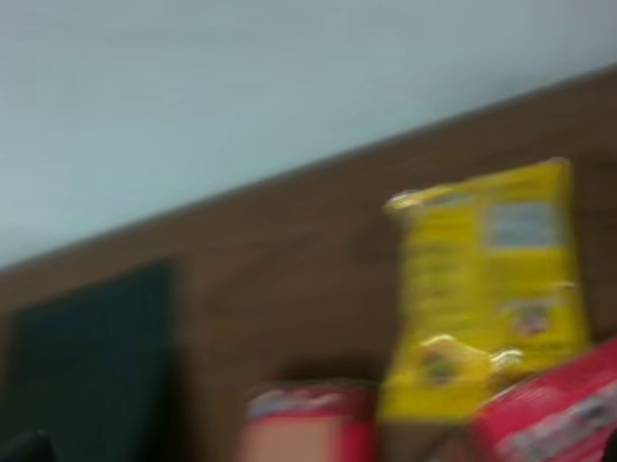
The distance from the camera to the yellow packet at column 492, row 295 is 0.35 m.
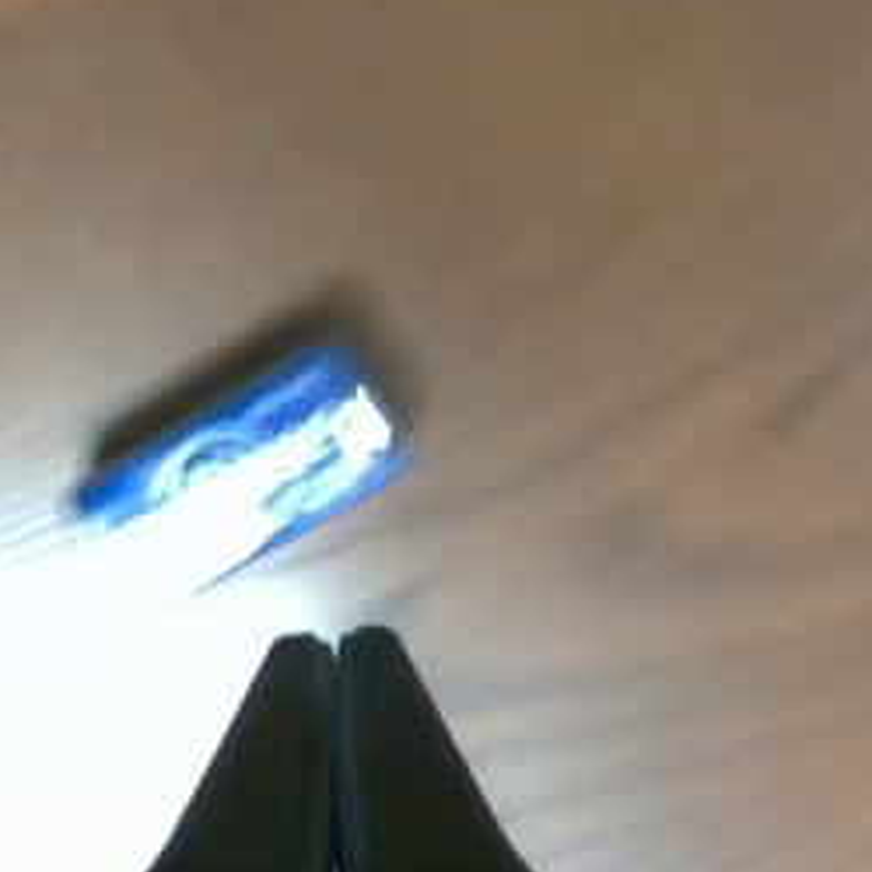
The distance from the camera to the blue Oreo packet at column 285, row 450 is 0.28 m.
